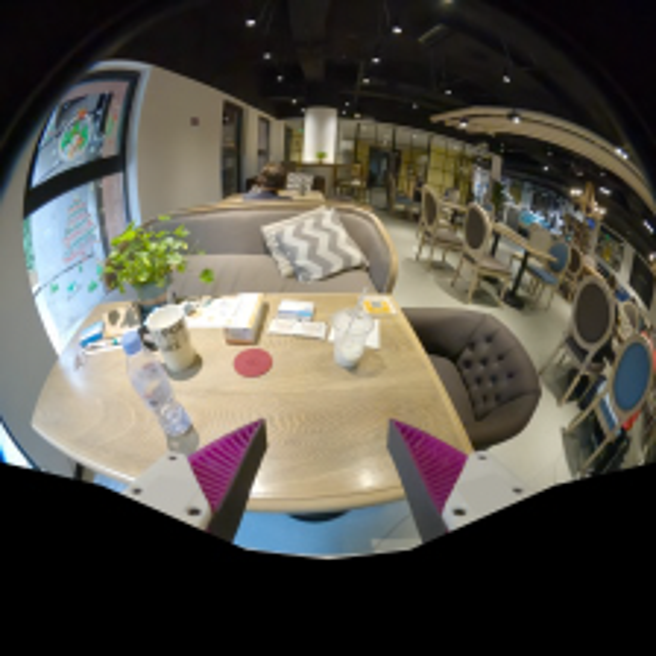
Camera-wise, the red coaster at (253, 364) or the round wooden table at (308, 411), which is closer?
the round wooden table
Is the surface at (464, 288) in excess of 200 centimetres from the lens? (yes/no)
yes
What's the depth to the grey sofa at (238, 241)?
153.6 centimetres
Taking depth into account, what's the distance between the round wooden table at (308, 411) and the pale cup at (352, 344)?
16.4 centimetres
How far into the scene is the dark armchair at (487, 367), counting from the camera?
80.6 centimetres
